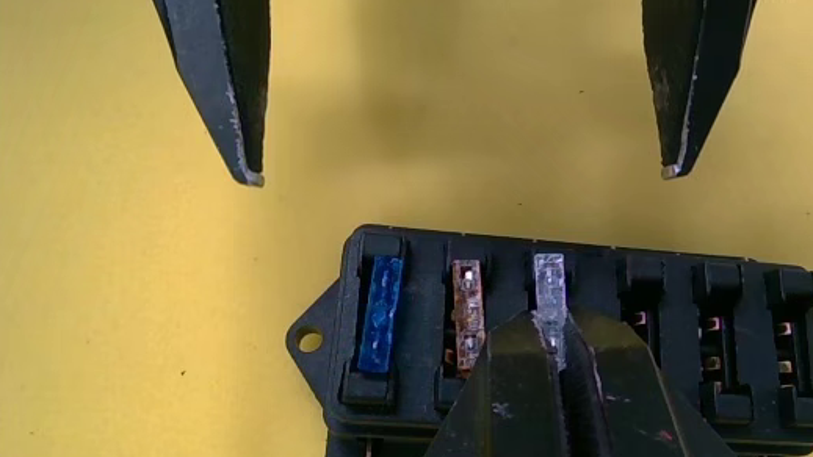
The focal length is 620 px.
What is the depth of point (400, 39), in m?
0.16
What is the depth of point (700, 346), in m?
0.12
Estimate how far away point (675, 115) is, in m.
0.11
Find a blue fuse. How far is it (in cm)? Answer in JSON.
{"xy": [387, 277], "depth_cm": 11.8}
